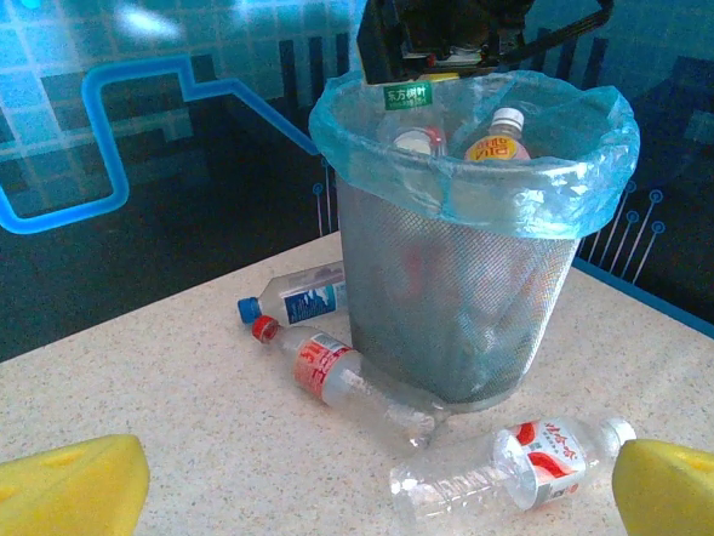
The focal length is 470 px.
Prompt: Could you tell me how far to the left or right the bottle @ (397, 411) is from the fingers in cm? A rough figure will do. Tell me briefly.
Response: Something like 2 centimeters right.

Prompt: What is the lateral distance, with direction, from the gripper tips to the red-and-white label @ (553, 449) in cm? A rough figure will do. Tell me briefly.
Response: 15 centimeters right to line up with the red-and-white label @ (553, 449).

